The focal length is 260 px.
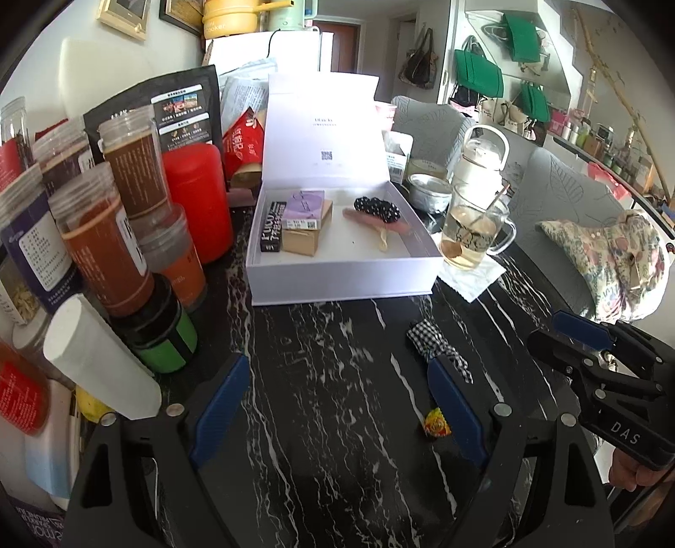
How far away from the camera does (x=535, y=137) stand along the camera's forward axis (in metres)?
1.661

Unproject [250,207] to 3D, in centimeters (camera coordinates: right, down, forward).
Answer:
(-15.9, -14.4, 44.7)

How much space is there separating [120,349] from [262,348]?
5.62 inches

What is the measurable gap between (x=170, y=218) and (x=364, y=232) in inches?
11.03

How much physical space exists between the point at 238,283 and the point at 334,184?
0.239m

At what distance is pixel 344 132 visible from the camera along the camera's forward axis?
42.9cm

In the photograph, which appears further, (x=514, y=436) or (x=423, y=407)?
(x=423, y=407)

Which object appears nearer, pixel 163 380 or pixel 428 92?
pixel 163 380

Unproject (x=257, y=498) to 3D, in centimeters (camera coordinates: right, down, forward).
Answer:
(-6.3, 17.2, 14.9)

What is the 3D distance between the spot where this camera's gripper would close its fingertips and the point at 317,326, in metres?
0.148

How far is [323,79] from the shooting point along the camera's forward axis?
15.94 inches

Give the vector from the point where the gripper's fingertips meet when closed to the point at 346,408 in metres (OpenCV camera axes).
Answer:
(0.010, 0.076, 0.084)

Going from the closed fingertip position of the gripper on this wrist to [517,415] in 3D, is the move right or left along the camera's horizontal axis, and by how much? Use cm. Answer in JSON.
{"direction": "right", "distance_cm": 6.1}

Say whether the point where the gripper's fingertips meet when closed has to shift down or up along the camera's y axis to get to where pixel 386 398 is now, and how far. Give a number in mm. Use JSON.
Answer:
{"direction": "down", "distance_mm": 72}

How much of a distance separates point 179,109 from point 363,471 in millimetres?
503

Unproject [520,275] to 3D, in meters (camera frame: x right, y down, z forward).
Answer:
(0.321, -0.018, 0.367)

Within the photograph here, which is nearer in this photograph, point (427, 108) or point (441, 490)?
point (441, 490)

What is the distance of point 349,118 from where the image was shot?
1.427 ft

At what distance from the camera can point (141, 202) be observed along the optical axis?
7.29 inches

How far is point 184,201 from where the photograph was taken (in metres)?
0.253

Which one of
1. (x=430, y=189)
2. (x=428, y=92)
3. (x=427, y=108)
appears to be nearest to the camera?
(x=430, y=189)

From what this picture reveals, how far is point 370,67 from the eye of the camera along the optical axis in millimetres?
2492

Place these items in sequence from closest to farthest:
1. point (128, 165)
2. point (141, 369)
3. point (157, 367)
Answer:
point (128, 165)
point (141, 369)
point (157, 367)

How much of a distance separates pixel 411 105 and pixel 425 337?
3.058 feet

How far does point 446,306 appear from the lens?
308mm

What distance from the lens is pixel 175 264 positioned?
0.227 metres

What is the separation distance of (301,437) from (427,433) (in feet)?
0.371
